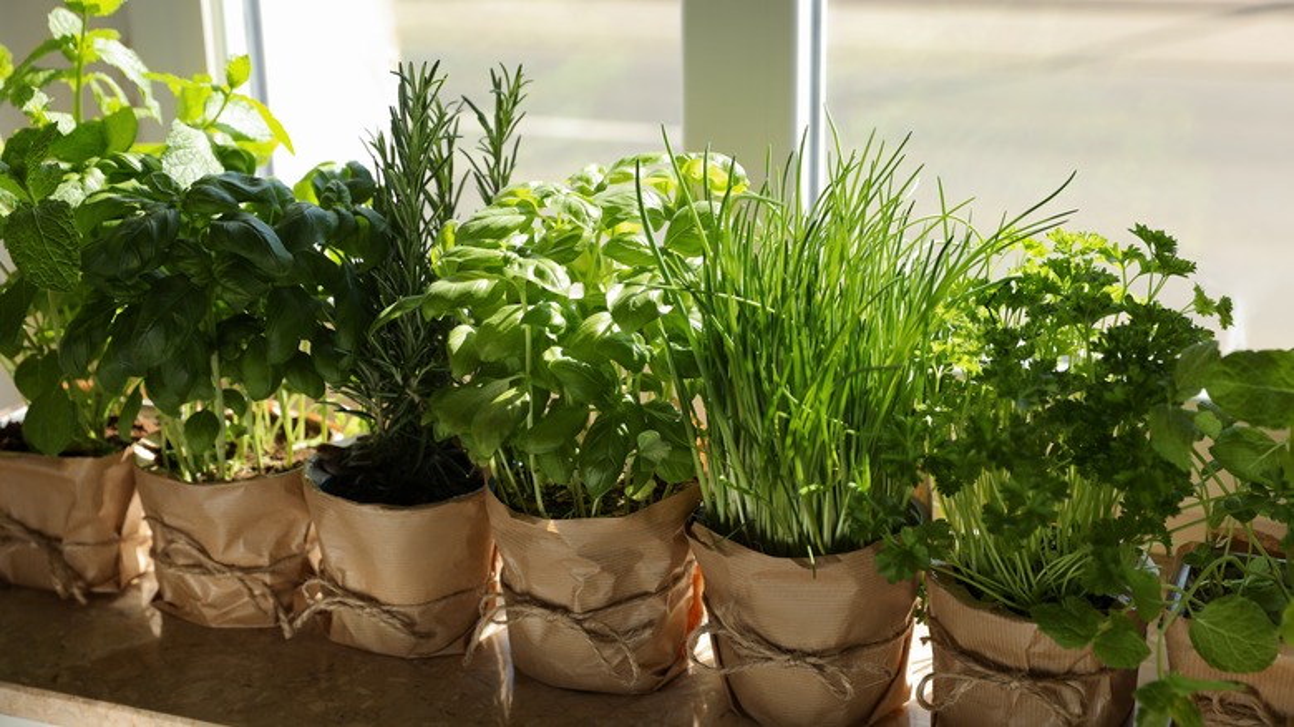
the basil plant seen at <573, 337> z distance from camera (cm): 121
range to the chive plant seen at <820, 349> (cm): 118
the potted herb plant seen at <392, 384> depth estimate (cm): 133
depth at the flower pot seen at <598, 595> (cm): 127
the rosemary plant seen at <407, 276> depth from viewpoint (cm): 132
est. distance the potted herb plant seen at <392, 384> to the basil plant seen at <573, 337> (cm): 17
